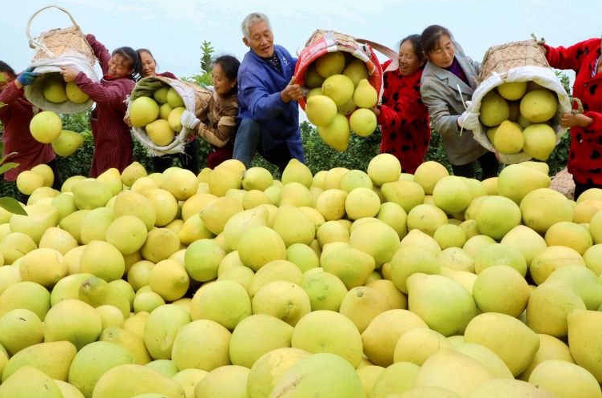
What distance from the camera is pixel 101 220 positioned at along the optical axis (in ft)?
8.76

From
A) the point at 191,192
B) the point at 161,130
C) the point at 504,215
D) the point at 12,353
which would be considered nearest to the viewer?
the point at 12,353

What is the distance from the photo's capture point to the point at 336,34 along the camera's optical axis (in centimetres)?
321

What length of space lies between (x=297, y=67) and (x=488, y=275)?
1.88 meters

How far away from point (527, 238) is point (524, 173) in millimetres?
451

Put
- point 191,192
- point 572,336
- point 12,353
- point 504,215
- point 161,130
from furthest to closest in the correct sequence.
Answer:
point 161,130 → point 191,192 → point 504,215 → point 12,353 → point 572,336

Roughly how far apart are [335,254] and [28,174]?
8.41 ft

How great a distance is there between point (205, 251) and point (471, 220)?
1251mm

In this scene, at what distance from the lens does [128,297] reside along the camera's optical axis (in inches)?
91.2

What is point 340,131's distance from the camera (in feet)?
10.5

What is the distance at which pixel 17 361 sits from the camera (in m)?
1.74

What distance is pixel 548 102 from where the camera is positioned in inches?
116

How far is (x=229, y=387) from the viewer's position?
148 centimetres

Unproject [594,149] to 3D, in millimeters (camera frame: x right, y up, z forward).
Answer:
(2116, 358, 3836)

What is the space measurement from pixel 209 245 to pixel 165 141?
169 centimetres

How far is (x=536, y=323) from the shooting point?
1769mm

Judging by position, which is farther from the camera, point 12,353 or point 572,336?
point 12,353

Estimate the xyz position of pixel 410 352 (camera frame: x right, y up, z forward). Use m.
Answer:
(0.32, -0.45, 1.57)

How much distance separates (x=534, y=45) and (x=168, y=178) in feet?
7.57

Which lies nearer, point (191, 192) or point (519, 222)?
point (519, 222)

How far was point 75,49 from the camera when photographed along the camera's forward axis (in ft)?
13.1

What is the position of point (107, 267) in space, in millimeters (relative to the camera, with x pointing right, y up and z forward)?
(-846, -300, 2353)

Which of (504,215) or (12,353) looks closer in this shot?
(12,353)
